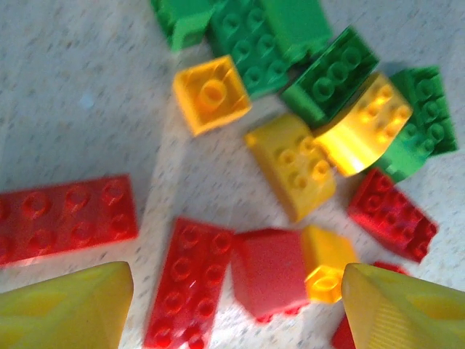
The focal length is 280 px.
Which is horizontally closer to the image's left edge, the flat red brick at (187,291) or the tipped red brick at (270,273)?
the flat red brick
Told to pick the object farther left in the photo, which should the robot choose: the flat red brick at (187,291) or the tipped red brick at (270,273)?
the flat red brick
